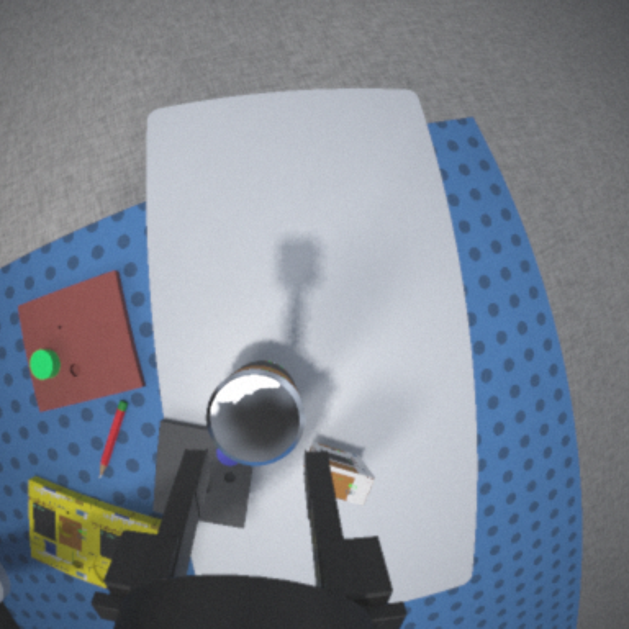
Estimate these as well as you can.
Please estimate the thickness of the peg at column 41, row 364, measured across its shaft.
3.1 cm

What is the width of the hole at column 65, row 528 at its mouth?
2.2 cm

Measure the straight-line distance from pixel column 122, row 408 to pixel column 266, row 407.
19.1 cm

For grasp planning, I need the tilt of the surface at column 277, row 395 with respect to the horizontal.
1 degree

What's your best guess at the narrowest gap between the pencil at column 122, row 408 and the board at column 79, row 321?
0.7 cm

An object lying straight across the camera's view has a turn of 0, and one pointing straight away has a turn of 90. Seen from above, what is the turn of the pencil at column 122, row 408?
68 degrees

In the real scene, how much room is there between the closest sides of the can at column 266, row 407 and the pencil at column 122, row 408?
10.5 cm

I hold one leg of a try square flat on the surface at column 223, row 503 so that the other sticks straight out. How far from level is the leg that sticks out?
90 degrees

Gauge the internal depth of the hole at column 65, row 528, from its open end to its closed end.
0.5 cm

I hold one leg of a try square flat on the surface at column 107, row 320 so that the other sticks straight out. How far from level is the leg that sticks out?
90 degrees

